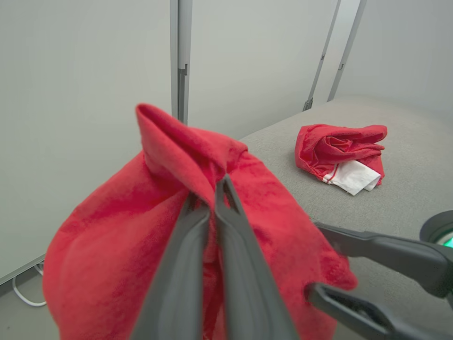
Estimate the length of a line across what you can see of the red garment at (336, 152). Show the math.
Physical size ≈ 17.4 cm
Edge pixels: (295, 150), (380, 155)
Size in pixels = √((380 − 295)² + (155 − 150)²) = 85 px
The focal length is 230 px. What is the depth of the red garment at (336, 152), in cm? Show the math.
Distance from the camera = focal length × physical size / size in pixels = 230 × 17.4 / 85 = 47.1 cm
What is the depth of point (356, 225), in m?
0.394
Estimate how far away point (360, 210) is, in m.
0.413
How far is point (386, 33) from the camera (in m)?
1.107
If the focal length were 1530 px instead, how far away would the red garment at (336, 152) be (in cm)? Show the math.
Distance from the camera = focal length × physical size / size in pixels = 1530 × 17.4 / 85 = 313.2 cm
